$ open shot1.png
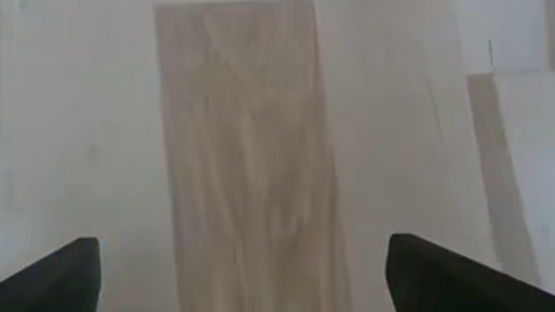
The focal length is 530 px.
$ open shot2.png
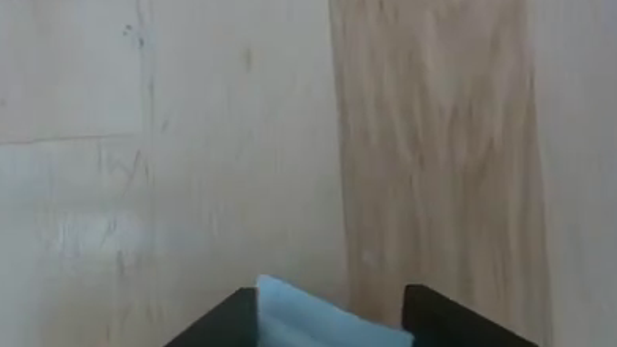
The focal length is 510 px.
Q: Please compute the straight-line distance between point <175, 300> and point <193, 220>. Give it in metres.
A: Approximately 0.019m.
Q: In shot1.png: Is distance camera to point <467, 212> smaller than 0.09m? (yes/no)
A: No.
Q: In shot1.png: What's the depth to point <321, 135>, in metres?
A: Approximately 0.152m.
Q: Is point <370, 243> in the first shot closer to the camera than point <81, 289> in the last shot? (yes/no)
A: No.
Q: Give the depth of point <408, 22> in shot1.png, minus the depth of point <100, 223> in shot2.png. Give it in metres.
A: 0.050m.
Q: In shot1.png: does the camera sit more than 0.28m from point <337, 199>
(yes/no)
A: No.
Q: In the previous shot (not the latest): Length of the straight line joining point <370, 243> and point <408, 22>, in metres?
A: Approximately 0.066m.
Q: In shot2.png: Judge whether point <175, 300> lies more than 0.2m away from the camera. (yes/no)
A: No.
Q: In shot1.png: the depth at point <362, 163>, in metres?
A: Approximately 0.153m.
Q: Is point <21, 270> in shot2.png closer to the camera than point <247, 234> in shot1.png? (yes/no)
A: Yes.
